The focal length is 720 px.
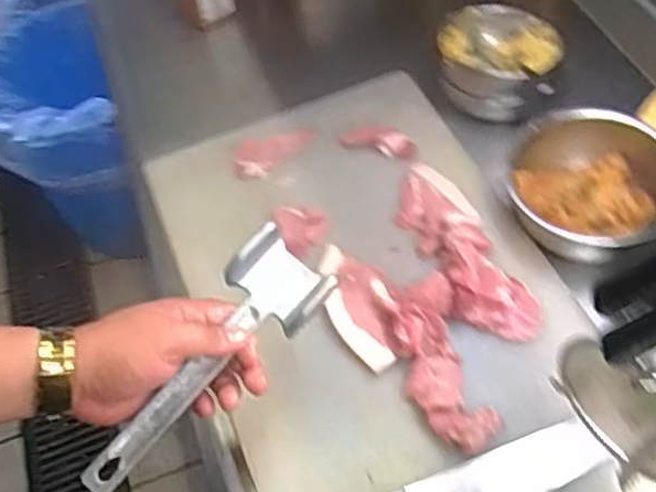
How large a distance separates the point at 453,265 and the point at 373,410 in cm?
16.2

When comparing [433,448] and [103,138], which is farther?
[103,138]

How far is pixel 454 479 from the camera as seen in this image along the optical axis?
0.61 metres

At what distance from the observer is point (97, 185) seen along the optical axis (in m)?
1.55

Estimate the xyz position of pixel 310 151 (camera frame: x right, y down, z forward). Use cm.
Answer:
(-2.1, -11.1, 85.2)

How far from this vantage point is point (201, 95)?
120.4 centimetres

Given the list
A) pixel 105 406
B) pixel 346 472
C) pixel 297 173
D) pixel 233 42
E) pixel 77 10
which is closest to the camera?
pixel 105 406

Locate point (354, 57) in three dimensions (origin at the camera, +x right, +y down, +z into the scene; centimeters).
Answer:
(4.3, -30.4, 116.0)

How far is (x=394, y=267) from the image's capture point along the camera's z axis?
2.462ft

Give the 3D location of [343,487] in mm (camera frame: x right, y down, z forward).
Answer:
(13, 205, 623)

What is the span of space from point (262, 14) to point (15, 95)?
0.79m

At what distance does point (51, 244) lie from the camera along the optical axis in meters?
2.07

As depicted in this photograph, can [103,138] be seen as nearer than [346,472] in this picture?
No

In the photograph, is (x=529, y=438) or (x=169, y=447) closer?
(x=529, y=438)

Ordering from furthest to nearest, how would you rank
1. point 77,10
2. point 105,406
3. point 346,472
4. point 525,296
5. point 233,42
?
1. point 77,10
2. point 233,42
3. point 525,296
4. point 346,472
5. point 105,406

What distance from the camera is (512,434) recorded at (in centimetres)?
63.4

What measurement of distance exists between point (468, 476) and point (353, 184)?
36.2cm

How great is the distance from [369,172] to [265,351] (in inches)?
10.51

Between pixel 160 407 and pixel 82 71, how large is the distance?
4.393 ft

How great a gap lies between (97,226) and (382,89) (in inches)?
38.70

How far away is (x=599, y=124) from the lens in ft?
2.58

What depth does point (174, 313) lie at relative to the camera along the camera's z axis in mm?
551

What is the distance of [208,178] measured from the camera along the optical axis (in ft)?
2.83
